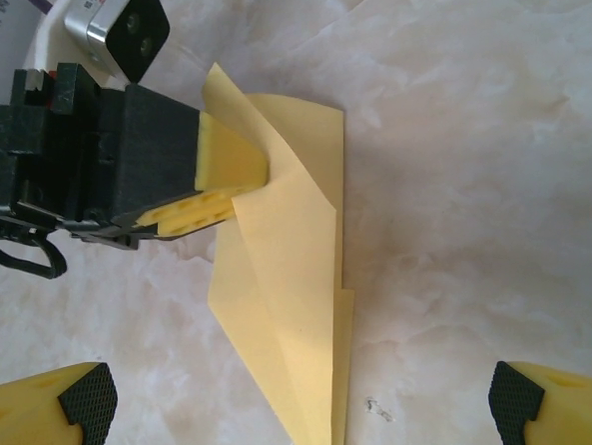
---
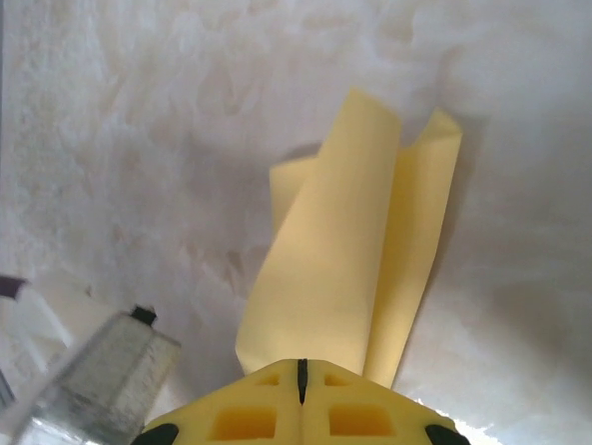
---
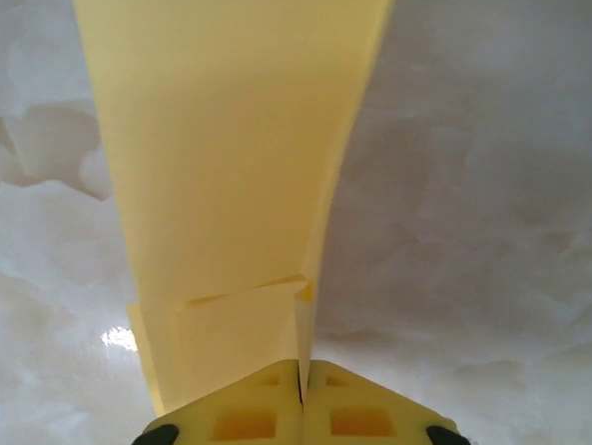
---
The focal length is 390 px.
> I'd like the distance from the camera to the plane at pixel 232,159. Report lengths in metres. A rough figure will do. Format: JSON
{"value_m": 0.12}
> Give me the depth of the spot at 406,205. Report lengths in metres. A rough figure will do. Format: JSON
{"value_m": 0.11}
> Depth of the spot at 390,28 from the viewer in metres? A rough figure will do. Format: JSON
{"value_m": 0.11}
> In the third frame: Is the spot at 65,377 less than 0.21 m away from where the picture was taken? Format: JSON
{"value": true}
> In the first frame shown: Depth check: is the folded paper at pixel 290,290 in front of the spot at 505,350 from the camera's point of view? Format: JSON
{"value": false}
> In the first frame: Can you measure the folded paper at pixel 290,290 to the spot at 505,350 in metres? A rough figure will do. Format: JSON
{"value_m": 0.09}
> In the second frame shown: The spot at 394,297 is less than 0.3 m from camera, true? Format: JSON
{"value": true}
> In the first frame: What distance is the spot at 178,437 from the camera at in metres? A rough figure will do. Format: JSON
{"value_m": 0.24}
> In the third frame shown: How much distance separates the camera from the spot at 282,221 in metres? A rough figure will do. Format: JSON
{"value_m": 0.12}
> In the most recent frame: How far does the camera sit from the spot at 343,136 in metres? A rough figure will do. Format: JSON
{"value_m": 0.11}
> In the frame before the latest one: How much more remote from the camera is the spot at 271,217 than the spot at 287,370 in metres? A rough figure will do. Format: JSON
{"value_m": 0.09}
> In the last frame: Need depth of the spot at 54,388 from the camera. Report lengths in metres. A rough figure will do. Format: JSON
{"value_m": 0.13}
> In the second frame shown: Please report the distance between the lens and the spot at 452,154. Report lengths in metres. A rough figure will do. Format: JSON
{"value_m": 0.11}
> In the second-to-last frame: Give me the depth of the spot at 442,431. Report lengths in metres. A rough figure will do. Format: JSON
{"value_m": 0.06}
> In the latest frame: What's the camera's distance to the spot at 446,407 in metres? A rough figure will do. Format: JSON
{"value_m": 0.12}
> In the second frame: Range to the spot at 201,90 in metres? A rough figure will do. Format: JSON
{"value_m": 0.20}
